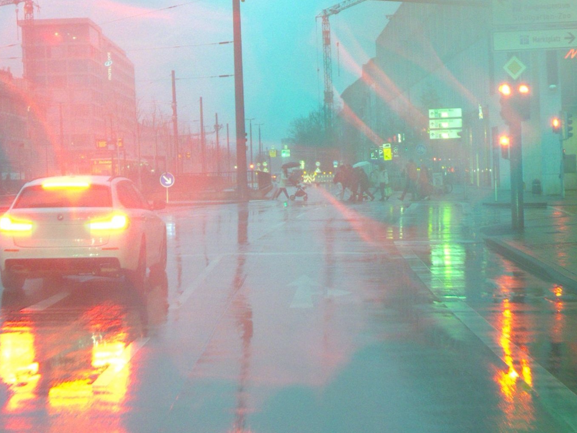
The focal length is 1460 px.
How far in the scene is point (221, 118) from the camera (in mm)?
62195

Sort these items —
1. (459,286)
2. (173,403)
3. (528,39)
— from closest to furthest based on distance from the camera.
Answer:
(173,403) < (528,39) < (459,286)

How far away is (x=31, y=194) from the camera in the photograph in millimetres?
18601

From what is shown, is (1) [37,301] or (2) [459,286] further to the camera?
(2) [459,286]

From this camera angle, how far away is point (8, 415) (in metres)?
18.2

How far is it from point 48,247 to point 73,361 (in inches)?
57.2

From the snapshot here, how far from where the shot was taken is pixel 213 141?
62354 mm

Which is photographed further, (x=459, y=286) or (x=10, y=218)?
(x=459, y=286)

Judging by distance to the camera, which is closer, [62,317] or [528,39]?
[62,317]

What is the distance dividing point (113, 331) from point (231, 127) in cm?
4411

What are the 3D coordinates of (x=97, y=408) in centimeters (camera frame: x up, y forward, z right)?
(-239, 1840, -238)

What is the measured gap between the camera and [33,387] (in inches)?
722

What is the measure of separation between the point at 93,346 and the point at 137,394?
81 cm

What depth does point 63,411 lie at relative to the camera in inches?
722

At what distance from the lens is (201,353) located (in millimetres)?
18584

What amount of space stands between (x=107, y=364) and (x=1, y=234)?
2079 mm

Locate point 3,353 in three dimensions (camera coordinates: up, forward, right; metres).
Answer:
(-1.70, 18.32, -3.55)

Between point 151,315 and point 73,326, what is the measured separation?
980 mm

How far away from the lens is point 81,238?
60.3 ft

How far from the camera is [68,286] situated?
18.5m

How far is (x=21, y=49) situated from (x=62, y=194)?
628 inches

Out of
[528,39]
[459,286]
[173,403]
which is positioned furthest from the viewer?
[459,286]

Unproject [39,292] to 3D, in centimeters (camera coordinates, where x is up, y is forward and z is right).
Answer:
(-94, 1837, -311)
